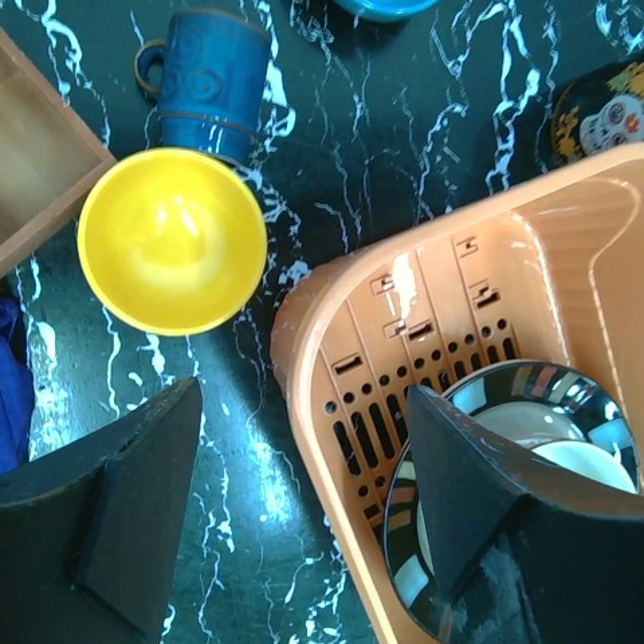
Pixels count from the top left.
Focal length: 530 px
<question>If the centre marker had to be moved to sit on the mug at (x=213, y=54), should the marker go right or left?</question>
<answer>left</answer>
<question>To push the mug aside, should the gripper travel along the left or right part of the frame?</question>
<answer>left</answer>
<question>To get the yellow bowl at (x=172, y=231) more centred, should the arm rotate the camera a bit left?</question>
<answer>yes</answer>
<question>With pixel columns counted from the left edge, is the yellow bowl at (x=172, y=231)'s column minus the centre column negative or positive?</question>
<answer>negative</answer>
